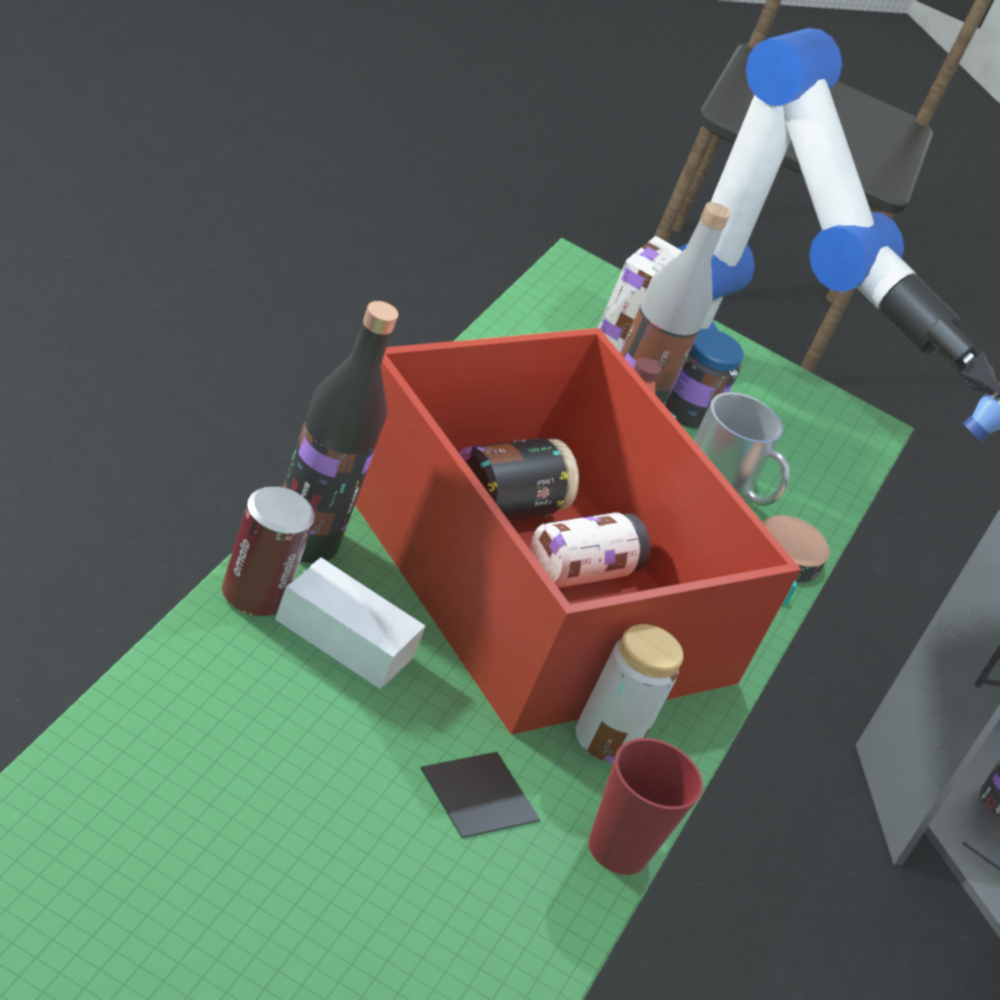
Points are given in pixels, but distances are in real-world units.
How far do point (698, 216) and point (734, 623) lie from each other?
2.68 metres

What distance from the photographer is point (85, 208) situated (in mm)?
3989

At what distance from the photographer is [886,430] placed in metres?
2.73

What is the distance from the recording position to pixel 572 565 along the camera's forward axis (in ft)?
7.31

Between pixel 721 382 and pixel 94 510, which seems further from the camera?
pixel 94 510

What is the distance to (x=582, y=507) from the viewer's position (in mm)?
2397

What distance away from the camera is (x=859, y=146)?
164.26 inches

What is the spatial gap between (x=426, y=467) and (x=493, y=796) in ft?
1.16

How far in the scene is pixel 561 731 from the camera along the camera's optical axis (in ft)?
6.92

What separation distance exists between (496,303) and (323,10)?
8.010ft

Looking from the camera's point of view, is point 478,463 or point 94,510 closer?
point 478,463

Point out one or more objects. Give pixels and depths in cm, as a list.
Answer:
- mug (743, 443): 241.0 cm
- cup (637, 819): 192.8 cm

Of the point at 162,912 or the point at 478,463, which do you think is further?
the point at 478,463

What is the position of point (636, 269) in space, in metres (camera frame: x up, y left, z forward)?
(0.273, -0.162, 2.494)

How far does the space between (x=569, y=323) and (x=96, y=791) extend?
1.05 metres

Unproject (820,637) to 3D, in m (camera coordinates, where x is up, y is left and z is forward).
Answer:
(-0.242, -0.563, 3.702)

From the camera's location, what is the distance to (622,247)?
14.805 ft

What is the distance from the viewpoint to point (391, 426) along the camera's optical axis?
219.7 cm
